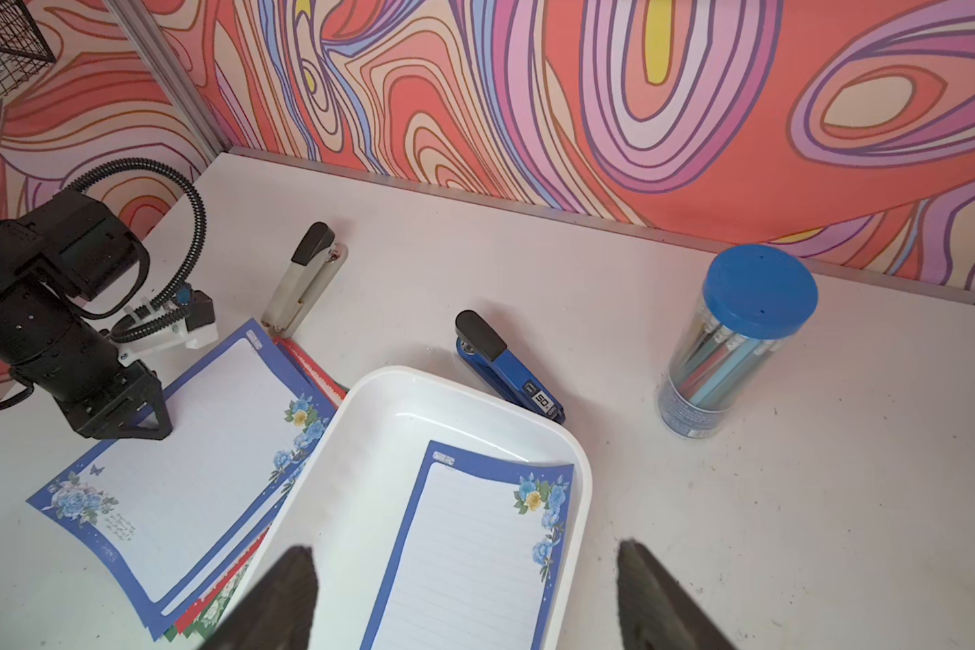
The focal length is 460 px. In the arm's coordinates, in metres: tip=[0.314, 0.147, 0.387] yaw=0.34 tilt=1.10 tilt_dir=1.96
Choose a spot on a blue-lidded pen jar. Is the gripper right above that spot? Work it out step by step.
Blue-lidded pen jar: at (730, 337)
Spot straight below the gripper: (517, 645)
Offset right in the image: about 0.164 m
Offset up in the image: about 0.161 m
Image right, in the arm's axes = (cos(yaw), sin(yaw)) = (cos(0.34), sin(0.34)) = (0.943, 0.333)
Image up, in the arm's axes = (-sin(yaw), cos(yaw)) = (-0.333, 0.943)
Move = offset right * image right + offset up * image up = 0.164 * (0.943, 0.333) + 0.161 * (-0.333, 0.943) = (0.101, 0.206) m
Goal = tip + move = (0.314, 0.147) + (0.101, 0.206) = (0.415, 0.353) m
Distance to move = sqrt(0.101^2 + 0.206^2) = 0.229 m
Lined up (within 0.02 m)? 0.229 >= 0.02, so no
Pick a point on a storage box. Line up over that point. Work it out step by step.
Storage box: at (375, 437)
Spot straight below the gripper: (517, 645)
Offset right in the image: about -0.146 m
Offset up in the image: about 0.176 m
Image right, in the arm's axes = (cos(yaw), sin(yaw)) = (cos(0.34), sin(0.34)) = (0.943, 0.333)
Image up, in the arm's axes = (-sin(yaw), cos(yaw)) = (-0.333, 0.943)
Move = offset right * image right + offset up * image up = -0.146 * (0.943, 0.333) + 0.176 * (-0.333, 0.943) = (-0.196, 0.117) m
Goal = tip + move = (0.314, 0.147) + (-0.196, 0.117) = (0.118, 0.264) m
Distance to move = sqrt((-0.196)^2 + 0.117^2) = 0.228 m
Lined up to begin with (within 0.02 m)? 0.228 >= 0.02, so no
